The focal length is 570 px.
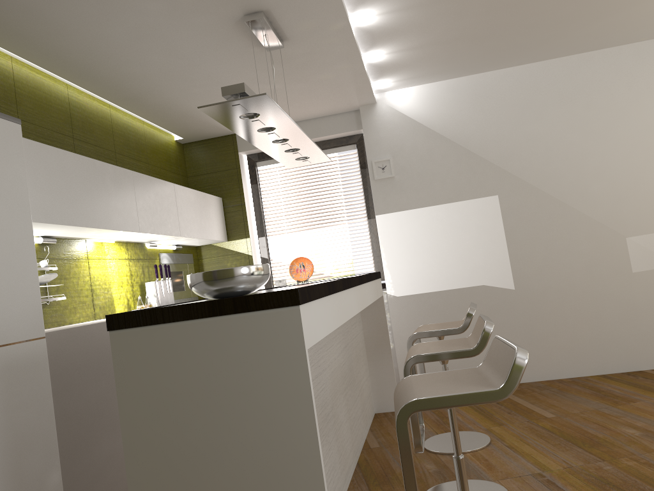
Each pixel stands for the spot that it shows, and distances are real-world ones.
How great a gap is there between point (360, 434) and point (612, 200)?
296 cm

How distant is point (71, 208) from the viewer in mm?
3147

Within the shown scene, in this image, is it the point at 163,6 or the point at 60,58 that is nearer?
the point at 163,6

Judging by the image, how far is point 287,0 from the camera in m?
3.07

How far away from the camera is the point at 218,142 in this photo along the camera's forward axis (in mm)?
5600

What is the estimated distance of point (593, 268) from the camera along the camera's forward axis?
4.84m

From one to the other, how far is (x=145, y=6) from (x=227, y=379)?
2.10 meters

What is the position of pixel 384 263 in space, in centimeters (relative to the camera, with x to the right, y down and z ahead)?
(53, 16, 516)

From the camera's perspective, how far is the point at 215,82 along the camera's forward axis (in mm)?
4132

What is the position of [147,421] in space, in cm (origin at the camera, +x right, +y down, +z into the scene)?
(-58, 57, 184)

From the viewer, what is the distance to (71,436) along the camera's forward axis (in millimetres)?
2672

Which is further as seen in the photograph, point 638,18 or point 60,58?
point 638,18

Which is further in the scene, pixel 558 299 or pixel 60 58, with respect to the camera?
pixel 558 299

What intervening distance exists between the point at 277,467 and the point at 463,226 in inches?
144

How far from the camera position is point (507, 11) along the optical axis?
383 centimetres

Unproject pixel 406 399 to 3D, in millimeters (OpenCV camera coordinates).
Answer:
(254, 492, 1808)

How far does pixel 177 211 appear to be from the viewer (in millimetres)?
4498

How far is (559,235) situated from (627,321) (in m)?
0.91

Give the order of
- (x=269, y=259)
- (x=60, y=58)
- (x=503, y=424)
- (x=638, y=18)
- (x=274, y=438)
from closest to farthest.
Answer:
1. (x=274, y=438)
2. (x=60, y=58)
3. (x=503, y=424)
4. (x=638, y=18)
5. (x=269, y=259)

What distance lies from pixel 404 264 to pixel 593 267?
1598 millimetres

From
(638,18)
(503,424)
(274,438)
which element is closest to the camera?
(274,438)

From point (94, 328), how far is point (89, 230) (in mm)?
710

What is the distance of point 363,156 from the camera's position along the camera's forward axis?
5.49 metres
